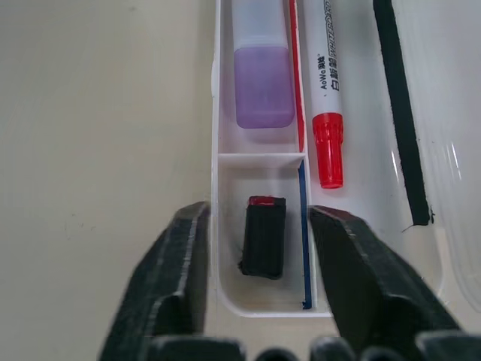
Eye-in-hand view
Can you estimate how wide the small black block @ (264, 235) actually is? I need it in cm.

Best guess: 1.5 centimetres.

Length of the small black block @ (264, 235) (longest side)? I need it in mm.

around 31 millimetres

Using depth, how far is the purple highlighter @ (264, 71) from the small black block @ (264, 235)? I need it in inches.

The distance is about 2.8 inches.

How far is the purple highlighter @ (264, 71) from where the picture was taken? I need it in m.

That's 0.130 metres.

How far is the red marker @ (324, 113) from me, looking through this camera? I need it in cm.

Estimated at 12.8 centimetres.

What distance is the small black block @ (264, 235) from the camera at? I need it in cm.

About 11.5 centimetres.

